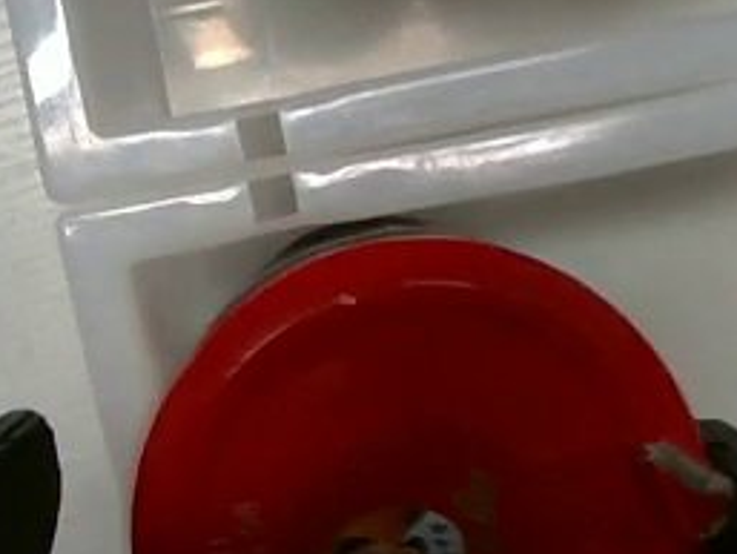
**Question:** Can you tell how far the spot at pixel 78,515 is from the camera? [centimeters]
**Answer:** 26.3 cm

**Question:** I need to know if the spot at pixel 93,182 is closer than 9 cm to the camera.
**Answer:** Nope

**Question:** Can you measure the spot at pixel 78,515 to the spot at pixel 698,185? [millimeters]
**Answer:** 162 mm

